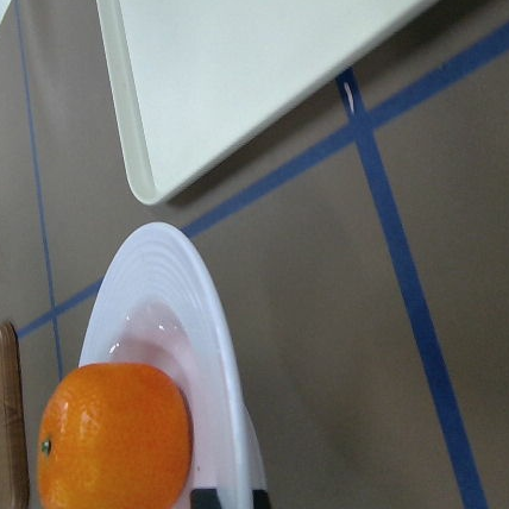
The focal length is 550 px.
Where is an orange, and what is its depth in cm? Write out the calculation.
Location: (114, 431)
Endpoints: (39, 435), (190, 435)
Apparent size = 190 - 39 = 151 px
True size: about 5.4 cm
Depth = focal length * true size / apparent size = 550 * 5.4 / 151 = 19.7 cm
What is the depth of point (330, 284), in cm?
27.1
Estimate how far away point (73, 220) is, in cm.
52.1
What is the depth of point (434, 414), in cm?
22.6
